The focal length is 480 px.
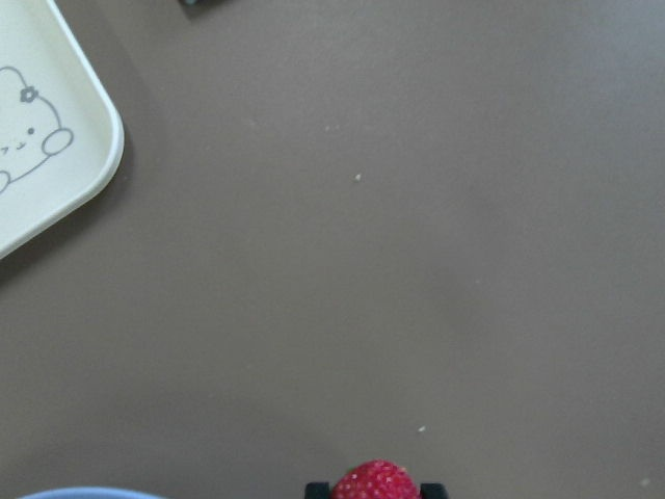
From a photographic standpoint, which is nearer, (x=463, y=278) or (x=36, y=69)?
(x=463, y=278)

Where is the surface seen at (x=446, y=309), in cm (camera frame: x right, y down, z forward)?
(5.0, 2.7, 21.4)

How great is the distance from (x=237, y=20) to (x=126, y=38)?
2.43 inches

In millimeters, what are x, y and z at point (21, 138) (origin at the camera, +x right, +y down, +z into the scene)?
(-162, -57, 248)

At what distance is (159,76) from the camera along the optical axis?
0.817 feet

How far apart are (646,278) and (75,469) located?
0.904 ft

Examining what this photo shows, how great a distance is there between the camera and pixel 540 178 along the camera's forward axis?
21.6 centimetres

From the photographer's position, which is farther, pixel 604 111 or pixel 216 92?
pixel 216 92

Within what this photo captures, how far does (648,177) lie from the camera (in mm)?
210

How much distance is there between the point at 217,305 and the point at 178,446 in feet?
0.222

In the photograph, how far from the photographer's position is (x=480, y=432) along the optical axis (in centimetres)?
20.6

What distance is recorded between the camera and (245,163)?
236 mm

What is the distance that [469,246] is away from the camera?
216 millimetres

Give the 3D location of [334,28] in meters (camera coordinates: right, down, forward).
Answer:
(0.000, -0.109, 0.238)

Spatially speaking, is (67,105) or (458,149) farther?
(67,105)

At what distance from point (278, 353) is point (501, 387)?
99mm

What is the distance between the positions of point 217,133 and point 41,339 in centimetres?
13.7

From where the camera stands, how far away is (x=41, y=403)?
0.779 feet

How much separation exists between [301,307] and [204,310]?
4.8cm

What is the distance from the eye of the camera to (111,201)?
9.63 inches

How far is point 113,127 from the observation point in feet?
0.769
